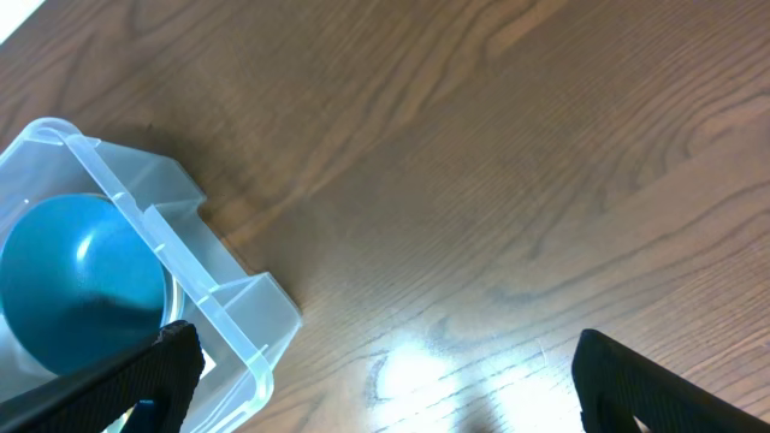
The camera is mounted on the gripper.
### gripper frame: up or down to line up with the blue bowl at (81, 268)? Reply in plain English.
In the gripper's own frame, the vertical direction toward the blue bowl at (81, 268) is down.

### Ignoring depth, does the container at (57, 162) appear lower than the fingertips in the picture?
No.

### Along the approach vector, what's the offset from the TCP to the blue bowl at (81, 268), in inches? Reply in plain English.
Projected onto the approach axis, the distance from the fingertips to the blue bowl at (81, 268) comes to 10.7 inches.

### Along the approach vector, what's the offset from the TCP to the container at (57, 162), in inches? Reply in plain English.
Projected onto the approach axis, the distance from the fingertips to the container at (57, 162) comes to 9.6 inches.

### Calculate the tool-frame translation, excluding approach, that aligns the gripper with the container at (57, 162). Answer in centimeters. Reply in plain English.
The in-plane displacement from the gripper axis to the container at (57, 162) amounts to 27.7 centimeters to the left and 2.5 centimeters down.

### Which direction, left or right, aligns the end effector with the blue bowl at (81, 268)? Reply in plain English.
For alignment with the blue bowl at (81, 268), the direction of travel is left.

